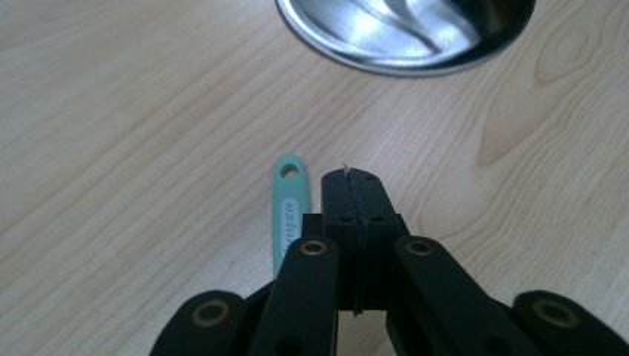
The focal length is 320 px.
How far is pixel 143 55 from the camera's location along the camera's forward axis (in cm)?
17.1

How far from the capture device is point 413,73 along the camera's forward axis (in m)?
0.16

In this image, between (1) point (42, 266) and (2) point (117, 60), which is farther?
(2) point (117, 60)

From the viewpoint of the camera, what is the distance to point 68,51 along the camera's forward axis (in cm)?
17.4

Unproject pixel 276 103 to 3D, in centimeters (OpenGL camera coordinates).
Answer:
(-1.8, 3.6, -15.6)

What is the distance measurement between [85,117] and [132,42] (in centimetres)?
5.0

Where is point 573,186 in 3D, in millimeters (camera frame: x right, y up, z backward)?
(109, -3, -134)

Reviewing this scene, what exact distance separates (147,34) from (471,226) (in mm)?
190

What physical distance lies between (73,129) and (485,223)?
0.633 ft

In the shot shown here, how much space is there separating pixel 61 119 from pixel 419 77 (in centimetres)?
17.8

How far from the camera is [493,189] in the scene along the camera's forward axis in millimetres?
135

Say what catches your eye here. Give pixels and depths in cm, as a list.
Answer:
- flat teal plastic handle (287, 208): 12.9 cm

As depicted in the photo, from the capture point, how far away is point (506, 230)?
0.420 feet

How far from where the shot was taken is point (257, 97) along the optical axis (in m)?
0.16

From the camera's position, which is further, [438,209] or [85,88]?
[85,88]

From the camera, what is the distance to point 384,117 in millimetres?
150

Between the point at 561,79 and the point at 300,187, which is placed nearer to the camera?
the point at 300,187

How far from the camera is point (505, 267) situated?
12.3 centimetres
